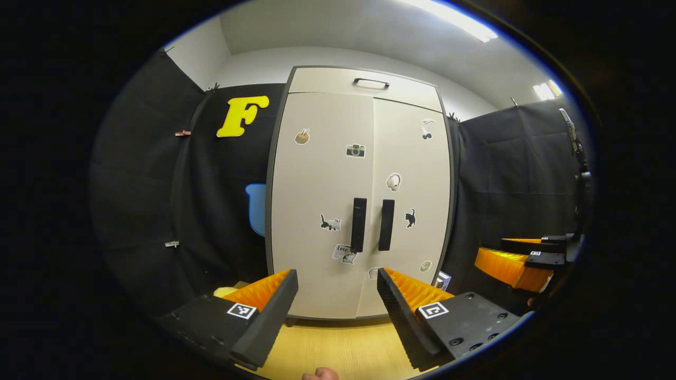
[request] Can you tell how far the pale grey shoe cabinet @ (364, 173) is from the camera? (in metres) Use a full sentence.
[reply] In camera coordinates, the pale grey shoe cabinet @ (364, 173) has a depth of 0.421 metres.
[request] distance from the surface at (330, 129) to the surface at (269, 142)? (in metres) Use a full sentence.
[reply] A straight line from the surface at (330, 129) to the surface at (269, 142) would be 0.551 metres long.
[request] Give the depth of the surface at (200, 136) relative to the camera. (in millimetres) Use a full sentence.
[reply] The distance between the lens and the surface at (200, 136) is 712 millimetres.
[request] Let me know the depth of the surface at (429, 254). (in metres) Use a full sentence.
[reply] The surface at (429, 254) appears at a camera distance of 0.420 metres.
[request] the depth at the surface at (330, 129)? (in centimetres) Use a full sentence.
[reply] The distance between the lens and the surface at (330, 129) is 42.3 centimetres.
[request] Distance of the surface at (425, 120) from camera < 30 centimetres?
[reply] No.
